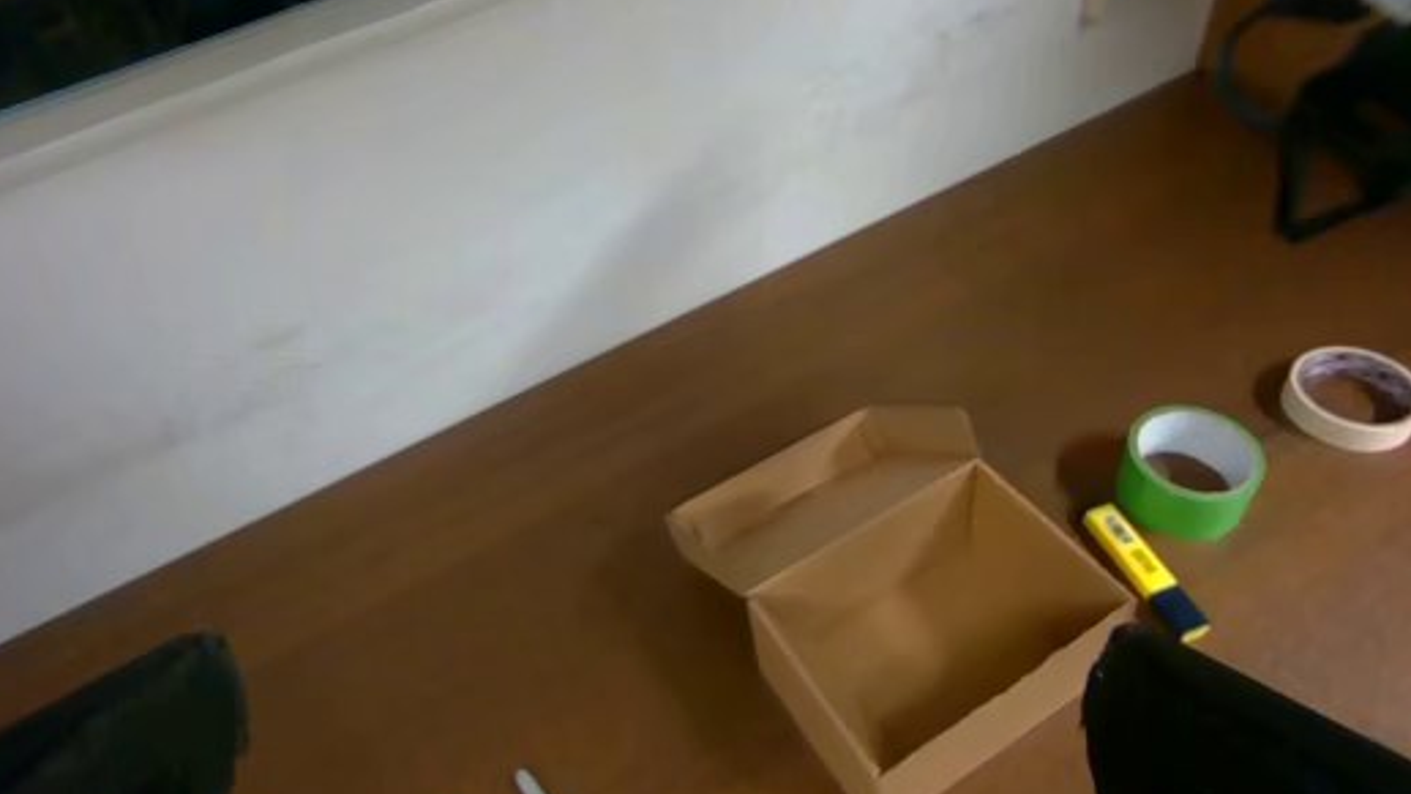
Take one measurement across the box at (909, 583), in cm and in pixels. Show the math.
Physical span ≈ 26.4 cm
Endpoints: (808, 440), (1017, 737)
Span in the image = √((1017 − 808)² + (737 − 440)²) = 363 px
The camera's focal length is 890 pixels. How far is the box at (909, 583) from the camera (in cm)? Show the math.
Distance = focal length × physical span ÷ span in the image = 890 × 26.4 ÷ 363 = 64.7 cm
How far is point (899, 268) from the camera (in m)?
0.914
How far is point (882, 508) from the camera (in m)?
0.599
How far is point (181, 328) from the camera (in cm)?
66.9
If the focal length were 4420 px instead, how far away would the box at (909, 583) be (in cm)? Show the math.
Distance = focal length × physical span ÷ span in the image = 4420 × 26.4 ÷ 363 = 321.5 cm
